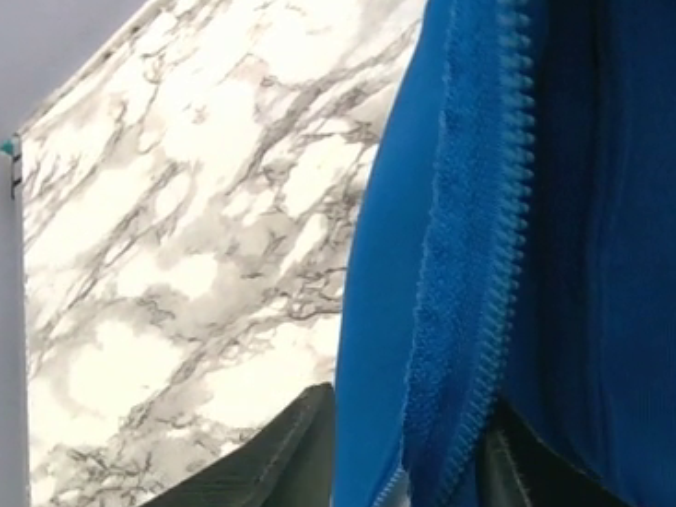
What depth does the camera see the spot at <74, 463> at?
46.1 cm

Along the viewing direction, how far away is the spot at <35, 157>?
64.5 cm

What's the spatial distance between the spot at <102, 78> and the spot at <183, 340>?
28.4 cm

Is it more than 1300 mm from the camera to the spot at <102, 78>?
no

